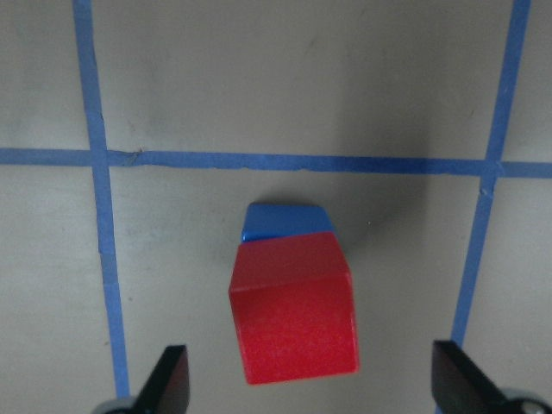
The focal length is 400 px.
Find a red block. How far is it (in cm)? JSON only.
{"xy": [290, 285], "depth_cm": 15.8}
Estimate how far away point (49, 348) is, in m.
0.278
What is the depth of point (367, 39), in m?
0.221
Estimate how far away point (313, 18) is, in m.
0.217
